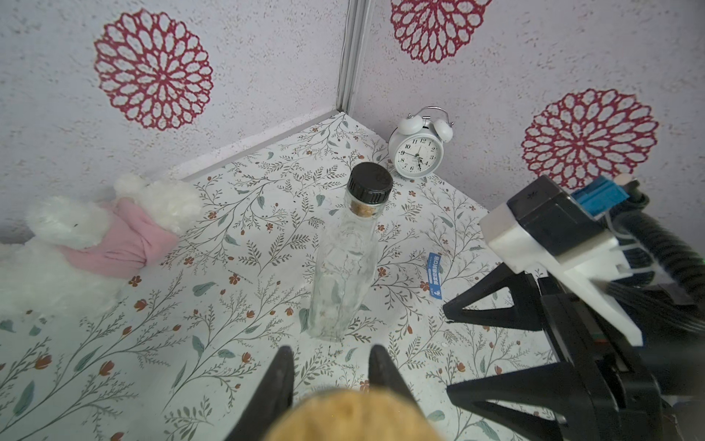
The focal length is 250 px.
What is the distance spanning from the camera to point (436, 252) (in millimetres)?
456

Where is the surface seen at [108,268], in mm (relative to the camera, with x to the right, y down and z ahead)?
(-270, 57, 293)

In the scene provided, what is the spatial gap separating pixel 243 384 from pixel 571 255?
341mm

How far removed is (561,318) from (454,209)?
0.377 m

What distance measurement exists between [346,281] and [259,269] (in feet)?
0.721

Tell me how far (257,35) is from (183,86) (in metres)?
0.167

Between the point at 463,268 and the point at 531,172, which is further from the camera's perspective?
the point at 531,172

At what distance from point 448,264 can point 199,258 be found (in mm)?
424

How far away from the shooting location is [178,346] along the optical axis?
31.9cm

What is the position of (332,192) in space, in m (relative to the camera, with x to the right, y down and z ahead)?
(-0.007, -0.049, 0.515)

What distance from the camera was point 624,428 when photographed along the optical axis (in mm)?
122

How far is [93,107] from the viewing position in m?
0.358

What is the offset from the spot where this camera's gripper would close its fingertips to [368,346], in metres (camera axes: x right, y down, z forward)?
(0.046, 0.119, 0.251)

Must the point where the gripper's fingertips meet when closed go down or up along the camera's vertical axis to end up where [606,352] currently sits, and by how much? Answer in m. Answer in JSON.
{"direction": "down", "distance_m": 0.024}

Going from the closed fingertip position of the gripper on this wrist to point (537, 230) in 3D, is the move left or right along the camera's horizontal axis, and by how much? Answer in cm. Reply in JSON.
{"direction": "right", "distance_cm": 11.0}

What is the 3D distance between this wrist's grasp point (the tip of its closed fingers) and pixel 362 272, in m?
0.120

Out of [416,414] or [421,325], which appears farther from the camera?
[421,325]

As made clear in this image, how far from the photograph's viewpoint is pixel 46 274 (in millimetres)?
262

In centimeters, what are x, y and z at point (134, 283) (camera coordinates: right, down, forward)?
(-29.1, 8.9, 35.6)

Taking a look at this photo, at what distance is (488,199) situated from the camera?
23.75 inches

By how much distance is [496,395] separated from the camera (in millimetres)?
161

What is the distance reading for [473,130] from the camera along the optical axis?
0.555 metres

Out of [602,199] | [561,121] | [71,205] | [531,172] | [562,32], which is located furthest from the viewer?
[531,172]

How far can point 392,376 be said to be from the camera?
0.242ft

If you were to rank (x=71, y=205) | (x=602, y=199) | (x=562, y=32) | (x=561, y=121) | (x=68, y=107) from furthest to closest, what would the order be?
(x=561, y=121), (x=562, y=32), (x=68, y=107), (x=71, y=205), (x=602, y=199)

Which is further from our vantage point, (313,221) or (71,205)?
(313,221)

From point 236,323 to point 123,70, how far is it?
1.255ft
